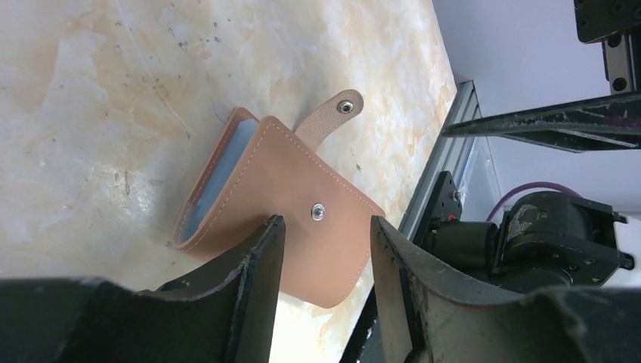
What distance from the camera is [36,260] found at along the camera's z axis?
110 millimetres

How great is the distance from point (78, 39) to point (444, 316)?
0.152 metres

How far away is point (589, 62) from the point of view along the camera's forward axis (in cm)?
44.6

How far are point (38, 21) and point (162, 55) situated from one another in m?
0.043

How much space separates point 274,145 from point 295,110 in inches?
2.89

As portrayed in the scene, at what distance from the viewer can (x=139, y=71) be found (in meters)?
0.138

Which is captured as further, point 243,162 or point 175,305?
point 243,162

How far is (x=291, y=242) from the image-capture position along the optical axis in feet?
0.528

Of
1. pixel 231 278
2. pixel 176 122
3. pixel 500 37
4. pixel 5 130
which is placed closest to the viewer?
pixel 231 278

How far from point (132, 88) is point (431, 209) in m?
0.306

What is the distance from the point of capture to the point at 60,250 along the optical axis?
115 mm

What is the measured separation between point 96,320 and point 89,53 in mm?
129

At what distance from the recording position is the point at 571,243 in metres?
0.245

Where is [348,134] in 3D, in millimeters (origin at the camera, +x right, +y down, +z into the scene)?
(18, -37, 257)

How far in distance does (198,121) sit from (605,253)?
0.951 ft

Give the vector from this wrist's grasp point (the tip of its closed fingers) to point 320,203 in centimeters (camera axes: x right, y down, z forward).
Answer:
(-0.3, -0.8, 2.0)

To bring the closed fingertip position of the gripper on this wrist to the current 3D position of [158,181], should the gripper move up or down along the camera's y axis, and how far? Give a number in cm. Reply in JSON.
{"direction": "up", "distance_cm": 2.0}

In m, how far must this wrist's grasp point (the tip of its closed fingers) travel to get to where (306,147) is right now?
0.038

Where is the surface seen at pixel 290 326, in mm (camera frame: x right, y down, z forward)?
(-22, 88, 199)

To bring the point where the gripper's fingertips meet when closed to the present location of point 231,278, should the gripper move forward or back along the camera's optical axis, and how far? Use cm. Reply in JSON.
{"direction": "back", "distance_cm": 7.0}

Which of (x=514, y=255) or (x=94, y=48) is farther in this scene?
(x=514, y=255)

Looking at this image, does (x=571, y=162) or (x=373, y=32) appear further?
(x=571, y=162)

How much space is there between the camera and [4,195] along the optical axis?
0.343 feet

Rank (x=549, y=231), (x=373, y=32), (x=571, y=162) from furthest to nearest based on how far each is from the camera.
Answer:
(x=571, y=162) → (x=373, y=32) → (x=549, y=231)

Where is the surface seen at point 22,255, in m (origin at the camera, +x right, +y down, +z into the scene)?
(-0.100, 0.025, 0.107)

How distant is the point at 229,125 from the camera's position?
169 mm

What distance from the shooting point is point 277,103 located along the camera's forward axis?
0.200 metres
